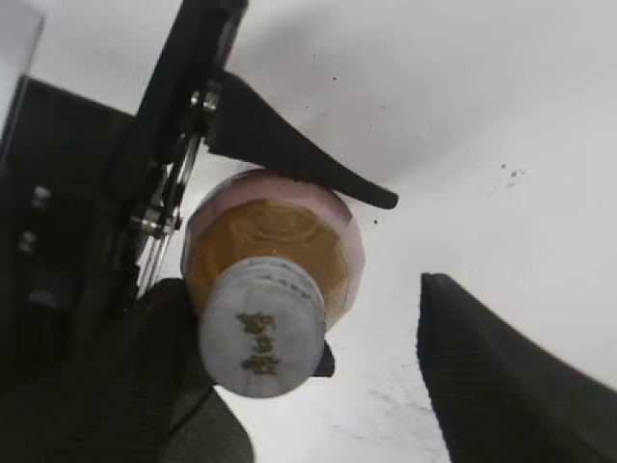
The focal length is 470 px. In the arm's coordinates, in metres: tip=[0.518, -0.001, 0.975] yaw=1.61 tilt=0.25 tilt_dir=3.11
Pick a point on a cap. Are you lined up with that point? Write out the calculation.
Cap: pixel (261, 331)
Going straight down, the gripper lands at: (306, 313)
Gap right in the picture ~ -0.010 m
Gap up in the picture ~ 0.007 m (as if seen from straight overhead; perspective puts the point's pixel below the landing spot)
Picture right, in the arm's axes = (cos(yaw), sin(yaw)) = (cos(1.61), sin(1.61)) = (-0.039, 0.999)
Picture up, in the arm's axes = (-sin(yaw), cos(yaw)) = (-0.999, -0.039)
Move = gap right * picture right + gap up * picture up = -0.010 * (-0.039, 0.999) + 0.007 * (-0.999, -0.039) = (-0.007, -0.010) m
Target = tip + move = (0.518, -0.001) + (-0.007, -0.010) = (0.511, -0.011) m
Distance to move = sqrt((-0.007)**2 + (-0.010)**2) = 0.012 m
Lined up (within 0.02 m)? 0.012 < 0.02, so yes
